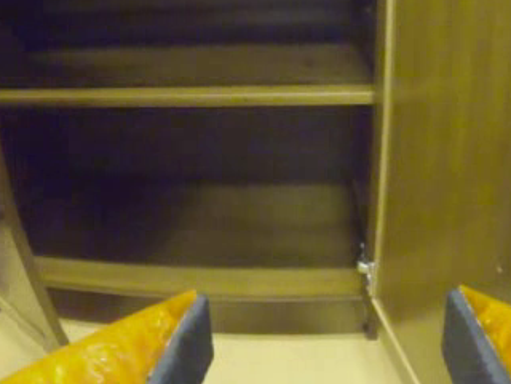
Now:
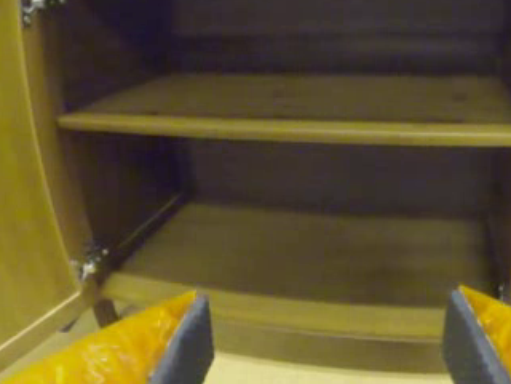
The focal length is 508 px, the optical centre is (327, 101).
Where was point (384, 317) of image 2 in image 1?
[254, 279]
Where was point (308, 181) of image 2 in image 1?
[176, 152]
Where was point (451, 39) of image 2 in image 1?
[306, 9]
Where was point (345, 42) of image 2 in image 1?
[205, 15]
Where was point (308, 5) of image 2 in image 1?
out of view
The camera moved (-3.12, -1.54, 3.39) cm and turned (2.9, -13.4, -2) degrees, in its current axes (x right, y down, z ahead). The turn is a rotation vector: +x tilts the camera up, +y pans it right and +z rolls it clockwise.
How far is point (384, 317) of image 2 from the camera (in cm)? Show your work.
Match in image 1: (254, 279)
Lens distortion: too large to triangulate
Depth ≈ 57.5 cm
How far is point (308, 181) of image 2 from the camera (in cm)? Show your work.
Match in image 1: (176, 152)
Lens distortion: too large to triangulate
Depth ≈ 85.7 cm
